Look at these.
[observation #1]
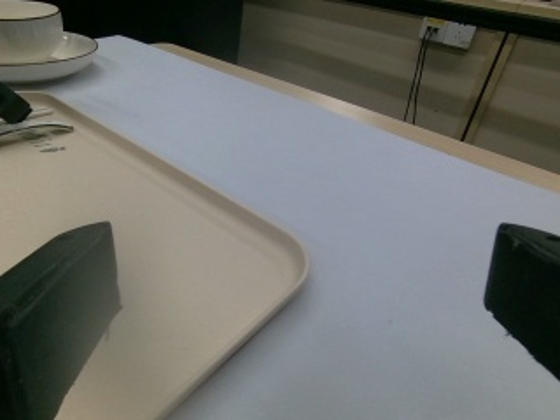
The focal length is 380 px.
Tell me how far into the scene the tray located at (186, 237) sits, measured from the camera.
24.7 centimeters
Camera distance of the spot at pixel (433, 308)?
22.5 centimeters
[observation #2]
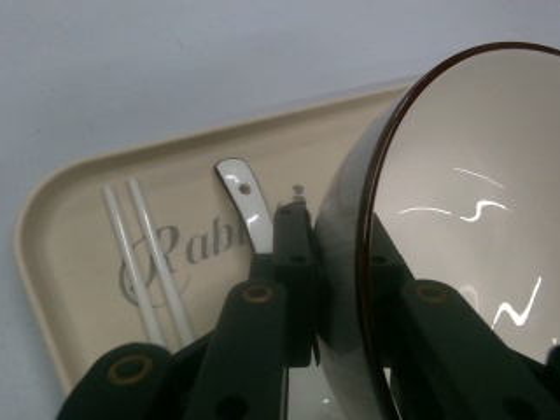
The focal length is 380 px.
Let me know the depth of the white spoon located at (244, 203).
18.4 centimeters
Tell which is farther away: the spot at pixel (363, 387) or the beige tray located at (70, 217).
The beige tray located at (70, 217)
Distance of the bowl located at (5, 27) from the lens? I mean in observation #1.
39.4 centimeters
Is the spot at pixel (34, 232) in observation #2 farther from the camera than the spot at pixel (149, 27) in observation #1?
No
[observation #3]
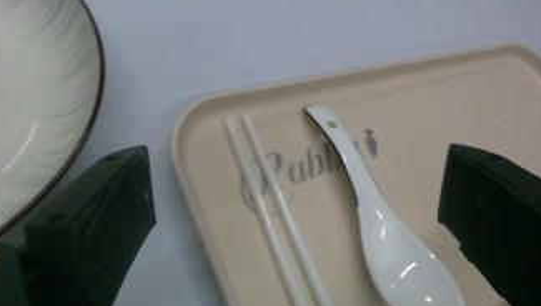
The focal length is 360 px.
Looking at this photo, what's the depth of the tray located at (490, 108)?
29.7 centimeters
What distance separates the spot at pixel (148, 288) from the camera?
14.5 centimeters
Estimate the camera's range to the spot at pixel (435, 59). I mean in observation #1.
136.9 centimeters
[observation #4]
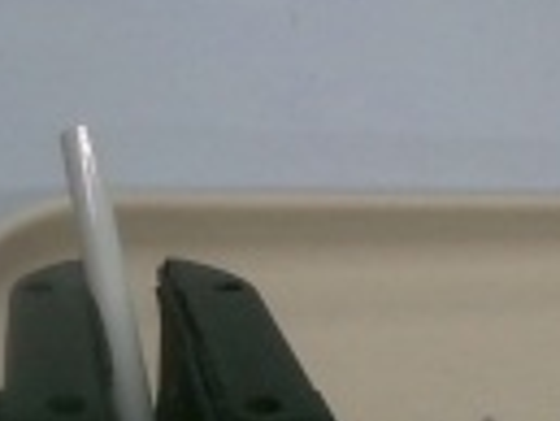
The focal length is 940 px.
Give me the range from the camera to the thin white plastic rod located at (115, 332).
9.5 centimeters
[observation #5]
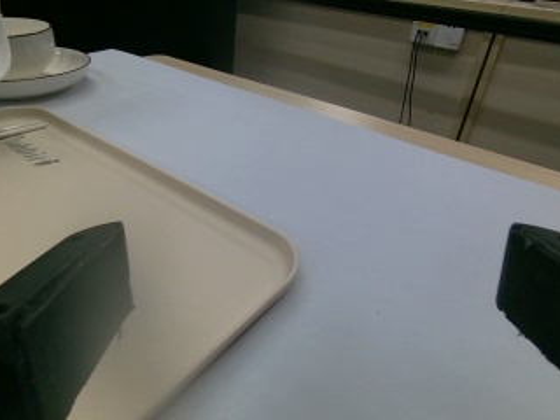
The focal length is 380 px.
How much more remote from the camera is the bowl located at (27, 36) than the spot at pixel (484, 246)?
14.5 centimeters
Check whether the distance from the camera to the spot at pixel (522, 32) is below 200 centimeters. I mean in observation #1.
Yes
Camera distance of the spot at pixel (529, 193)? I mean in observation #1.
35.1 centimeters
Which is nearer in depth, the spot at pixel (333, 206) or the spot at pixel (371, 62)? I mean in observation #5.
The spot at pixel (333, 206)
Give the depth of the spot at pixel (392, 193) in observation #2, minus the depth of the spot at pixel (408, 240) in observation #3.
-4.6 centimeters
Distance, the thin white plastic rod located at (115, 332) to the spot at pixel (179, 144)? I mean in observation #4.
8.6 centimeters
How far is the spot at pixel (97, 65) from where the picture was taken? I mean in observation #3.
14.7 centimeters
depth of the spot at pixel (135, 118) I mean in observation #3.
17.7 centimeters
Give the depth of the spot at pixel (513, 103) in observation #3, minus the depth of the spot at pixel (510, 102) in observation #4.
7.7 centimeters
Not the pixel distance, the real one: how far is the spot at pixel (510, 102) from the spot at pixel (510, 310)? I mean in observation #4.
6.1 centimeters
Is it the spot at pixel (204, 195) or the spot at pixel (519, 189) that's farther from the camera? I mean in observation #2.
The spot at pixel (204, 195)
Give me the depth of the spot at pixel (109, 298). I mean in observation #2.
15.2 centimeters
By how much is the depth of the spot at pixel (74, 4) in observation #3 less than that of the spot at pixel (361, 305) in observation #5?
6.5 centimeters
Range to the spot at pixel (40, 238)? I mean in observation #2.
14.5 centimeters
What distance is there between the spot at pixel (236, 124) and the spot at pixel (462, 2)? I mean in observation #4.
8.6 centimeters
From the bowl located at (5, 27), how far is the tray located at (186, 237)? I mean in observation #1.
34.9 centimeters
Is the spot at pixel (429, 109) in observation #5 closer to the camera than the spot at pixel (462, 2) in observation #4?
No
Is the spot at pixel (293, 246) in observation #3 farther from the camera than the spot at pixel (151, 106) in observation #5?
No
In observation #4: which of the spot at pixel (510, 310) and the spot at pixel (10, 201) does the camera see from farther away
The spot at pixel (510, 310)
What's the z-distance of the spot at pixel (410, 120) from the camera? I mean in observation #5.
150.7 centimeters
